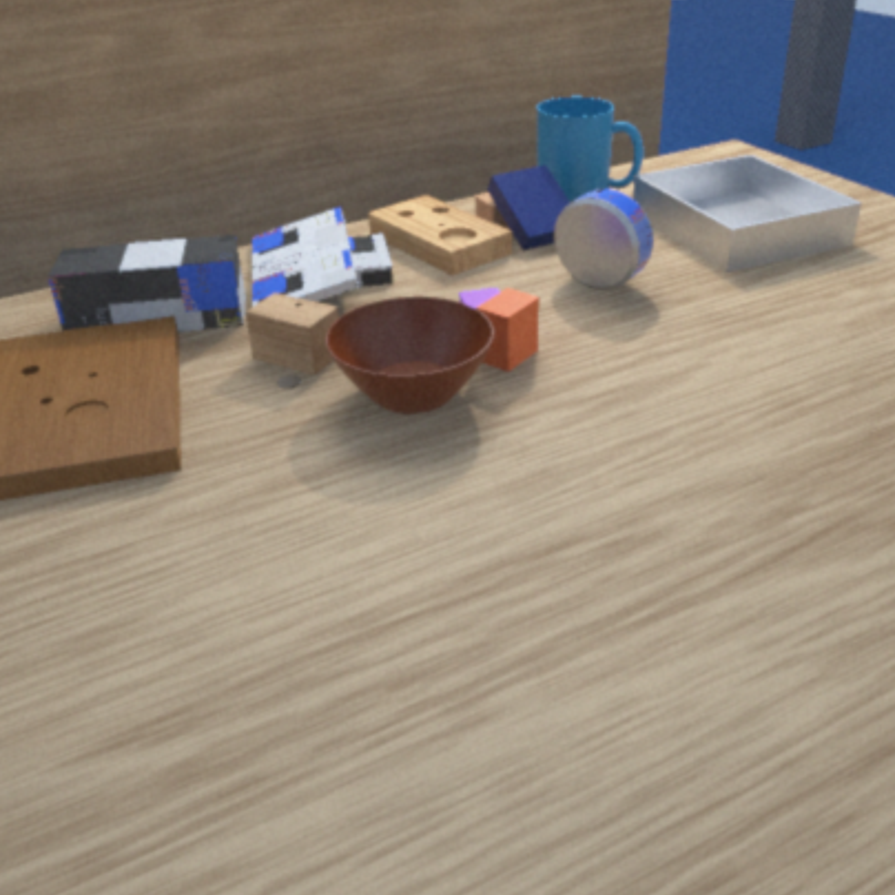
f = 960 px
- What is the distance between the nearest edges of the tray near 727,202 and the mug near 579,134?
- 1 cm
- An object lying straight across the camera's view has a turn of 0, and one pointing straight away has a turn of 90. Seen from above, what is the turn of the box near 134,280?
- 8°
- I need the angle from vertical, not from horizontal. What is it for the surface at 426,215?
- 89°
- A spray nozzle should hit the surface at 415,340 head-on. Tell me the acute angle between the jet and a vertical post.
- 55°
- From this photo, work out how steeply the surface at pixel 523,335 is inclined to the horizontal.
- 90°
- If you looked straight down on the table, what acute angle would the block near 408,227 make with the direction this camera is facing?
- 37°
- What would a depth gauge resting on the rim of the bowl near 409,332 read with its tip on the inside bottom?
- 4 cm
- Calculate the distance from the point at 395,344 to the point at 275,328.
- 9 cm
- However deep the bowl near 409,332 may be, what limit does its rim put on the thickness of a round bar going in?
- 12 cm
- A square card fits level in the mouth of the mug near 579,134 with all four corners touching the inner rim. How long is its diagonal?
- 8 cm
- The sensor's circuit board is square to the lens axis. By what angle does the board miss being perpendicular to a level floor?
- 35°
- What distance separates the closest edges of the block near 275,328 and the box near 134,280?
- 4 cm
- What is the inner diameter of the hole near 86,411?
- 3 cm
